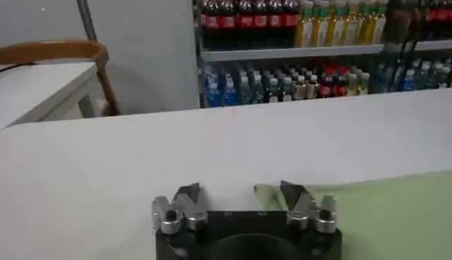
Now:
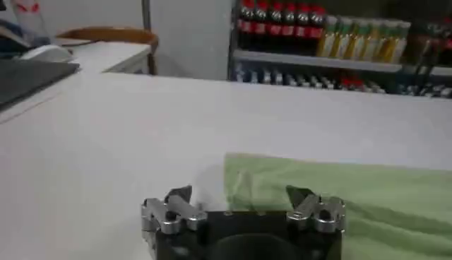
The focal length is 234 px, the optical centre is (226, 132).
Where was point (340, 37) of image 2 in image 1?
[318, 22]
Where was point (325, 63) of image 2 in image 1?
[304, 53]
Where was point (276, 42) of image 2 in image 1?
[248, 36]
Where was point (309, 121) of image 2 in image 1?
[378, 168]
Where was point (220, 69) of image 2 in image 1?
[188, 76]
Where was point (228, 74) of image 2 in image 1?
[198, 82]
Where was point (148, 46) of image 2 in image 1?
[91, 65]
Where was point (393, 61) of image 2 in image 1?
[375, 42]
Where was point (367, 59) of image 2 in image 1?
[348, 43]
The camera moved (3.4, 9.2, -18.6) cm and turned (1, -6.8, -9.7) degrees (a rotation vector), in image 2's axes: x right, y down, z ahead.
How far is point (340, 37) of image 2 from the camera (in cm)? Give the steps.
In image 1: (318, 22)
Lens distortion: small
With the camera's turn undone = (318, 22) rotated by (-1, 6.8, 9.7) degrees = (369, 41)
Shift in x = 369 - 340 = 29 px
Pixels from centre = 369 - 226 = 143 px
Depth = (focal length · move right - pixels from centre · move ahead) / shift = (234 · 3.4 - 143 · (-18.6)) / 29 = (795.6 - (-2659.8)) / 29 = 3455.4 / 29 = 119.2 cm
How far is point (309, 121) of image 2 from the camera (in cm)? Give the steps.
In image 1: (378, 168)
Lens distortion: small
With the camera's turn undone = (378, 168) rotated by (-1, 6.8, 9.7) degrees = (412, 206)
Shift in x = 412 - 309 = 103 px
Pixels from centre = 412 - 226 = 186 px
Depth = (focal length · move right - pixels from centre · move ahead) / shift = (234 · 3.4 - 186 · (-18.6)) / 103 = (795.6 - (-3459.6)) / 103 = 4255.2 / 103 = 41.3 cm
